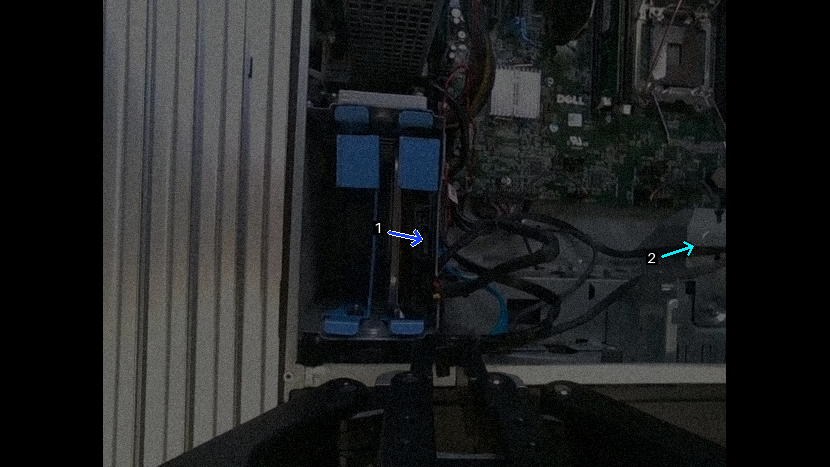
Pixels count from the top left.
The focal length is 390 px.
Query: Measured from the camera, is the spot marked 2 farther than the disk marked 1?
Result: yep
